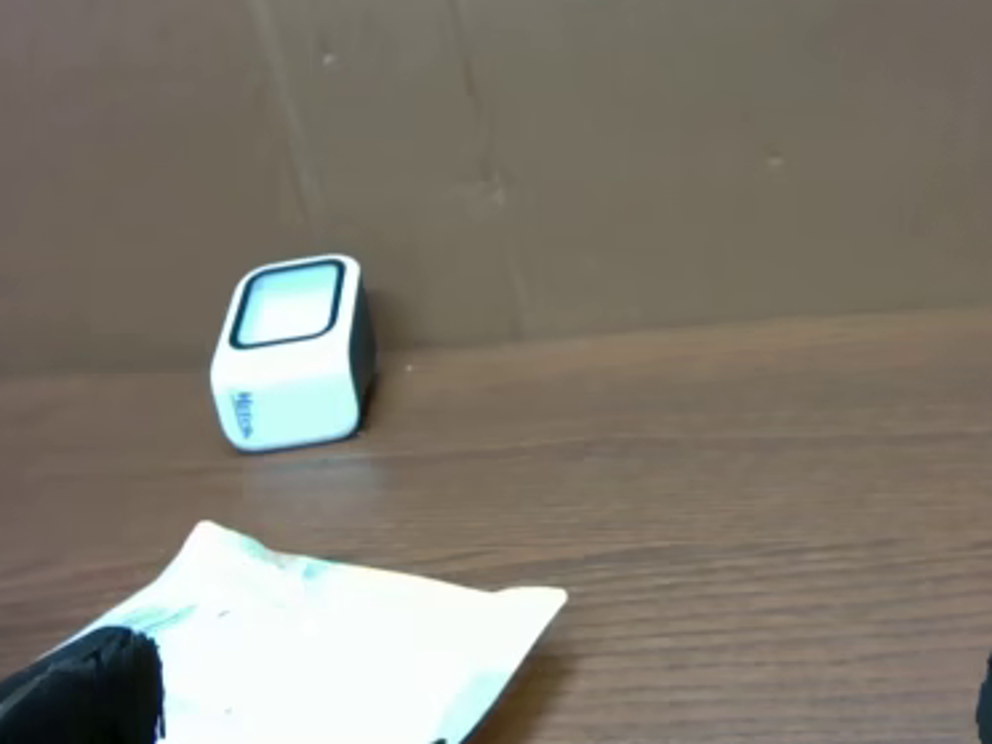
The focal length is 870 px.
[INFO] tool tip to the white pouch: 266 mm
